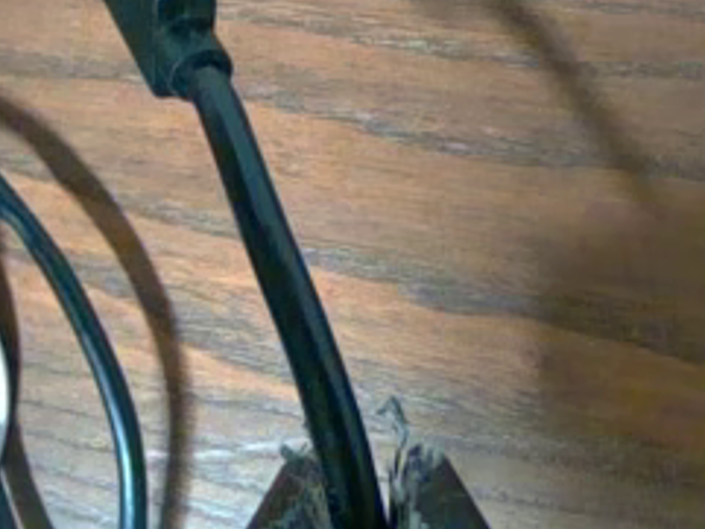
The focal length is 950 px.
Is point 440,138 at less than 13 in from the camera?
yes
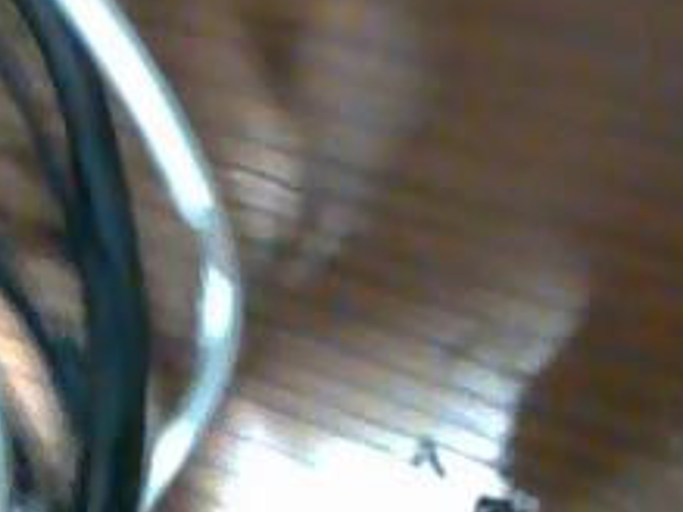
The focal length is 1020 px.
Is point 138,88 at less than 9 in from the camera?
yes
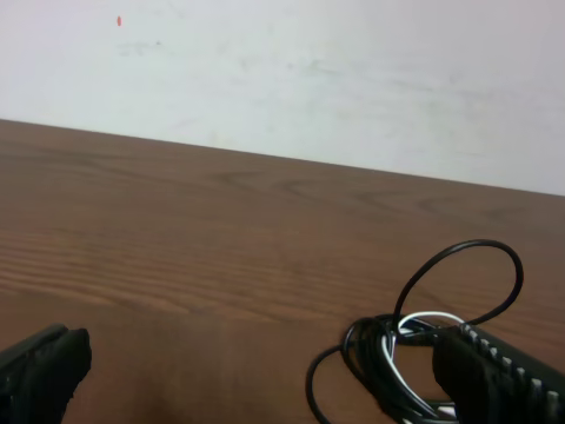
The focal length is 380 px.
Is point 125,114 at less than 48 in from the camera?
yes
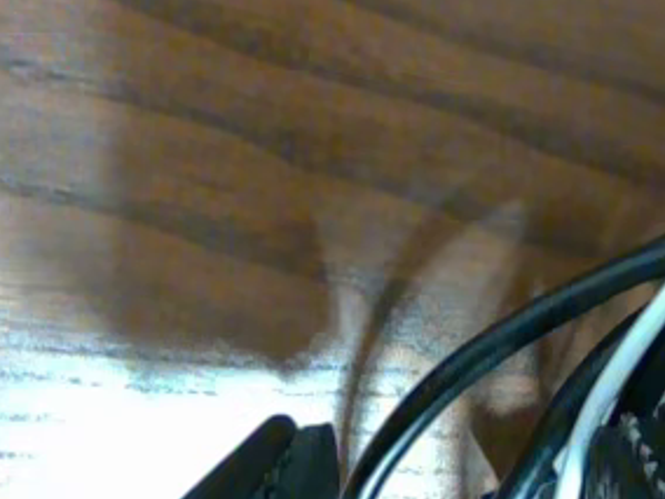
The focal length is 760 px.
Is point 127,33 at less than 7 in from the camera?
yes
